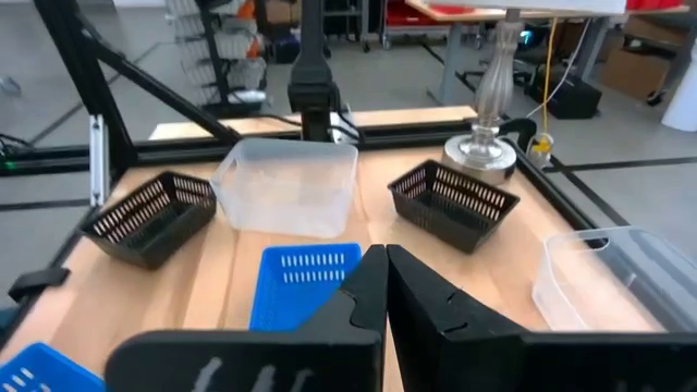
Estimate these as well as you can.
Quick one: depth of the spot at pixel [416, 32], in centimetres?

430.4 centimetres

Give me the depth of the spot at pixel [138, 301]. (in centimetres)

41.8 centimetres

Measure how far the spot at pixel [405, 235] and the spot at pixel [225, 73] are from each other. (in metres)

2.530 metres

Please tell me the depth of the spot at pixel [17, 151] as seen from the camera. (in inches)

25.4 inches

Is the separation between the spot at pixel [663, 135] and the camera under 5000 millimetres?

yes

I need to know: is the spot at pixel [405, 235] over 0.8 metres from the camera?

no

